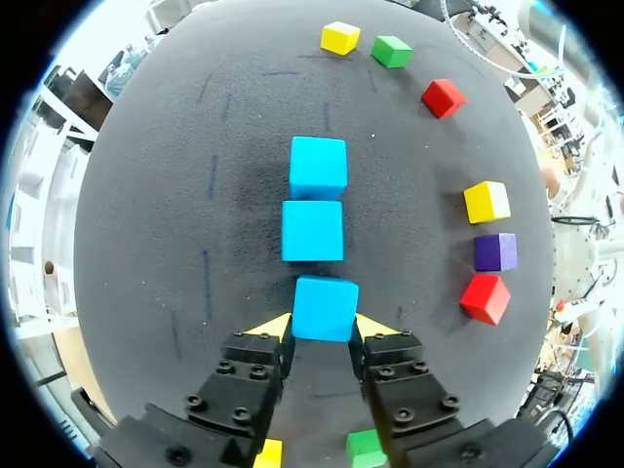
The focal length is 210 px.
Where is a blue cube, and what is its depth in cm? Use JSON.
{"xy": [326, 301], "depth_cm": 9.4}
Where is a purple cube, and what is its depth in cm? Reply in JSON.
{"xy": [494, 251], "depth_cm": 12.0}
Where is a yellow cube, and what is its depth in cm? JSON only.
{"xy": [486, 199], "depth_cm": 12.3}
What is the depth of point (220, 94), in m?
0.136
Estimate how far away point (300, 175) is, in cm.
10.3
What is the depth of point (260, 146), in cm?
13.4
